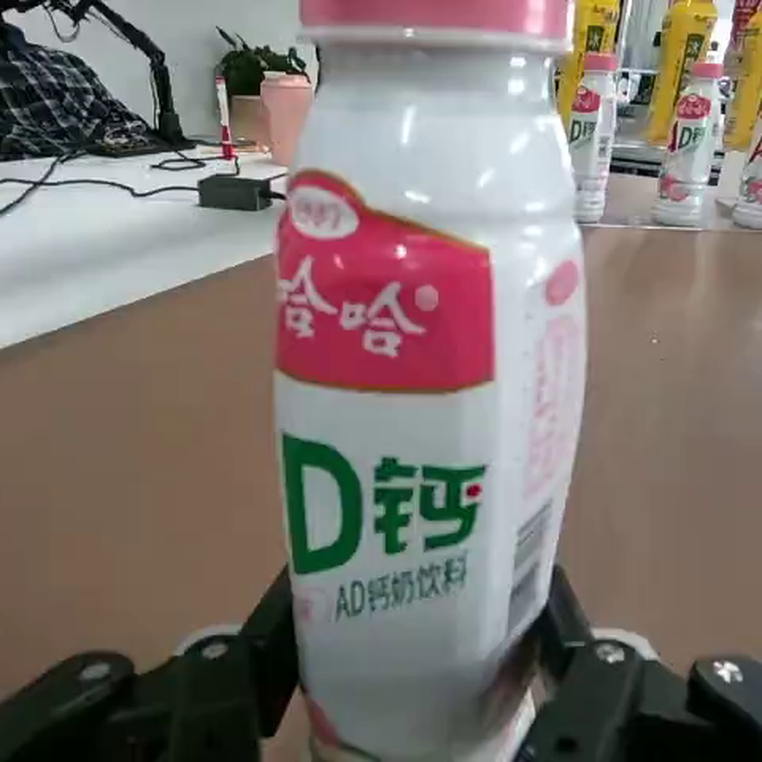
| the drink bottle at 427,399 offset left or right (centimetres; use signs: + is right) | +0.5 |
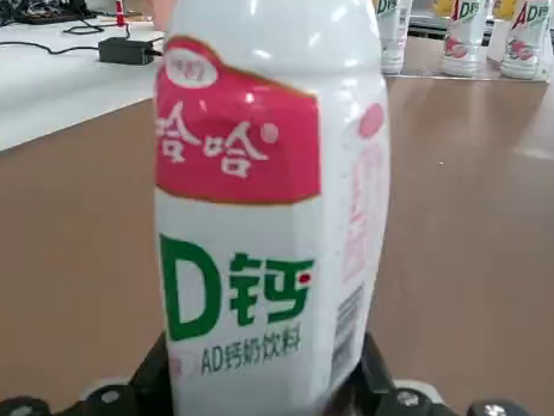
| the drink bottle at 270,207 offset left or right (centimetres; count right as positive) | +0.5 |
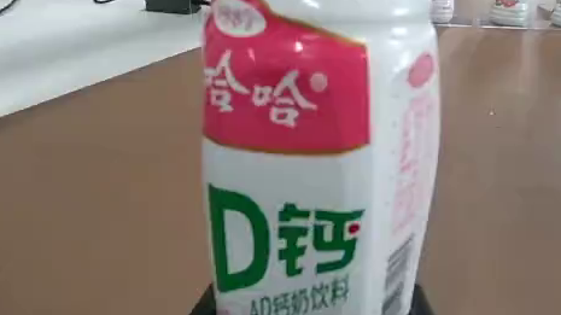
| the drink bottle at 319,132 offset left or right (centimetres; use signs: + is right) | +0.5 |
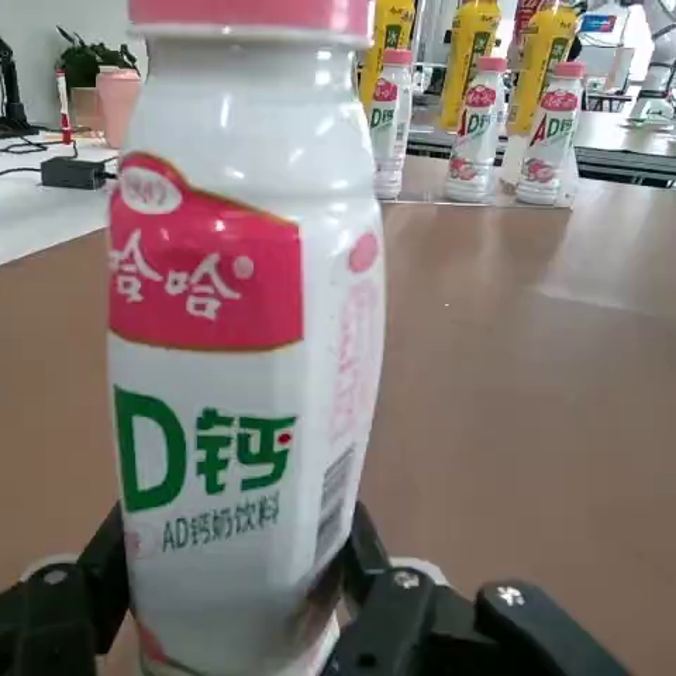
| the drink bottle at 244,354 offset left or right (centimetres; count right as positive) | +0.5 |
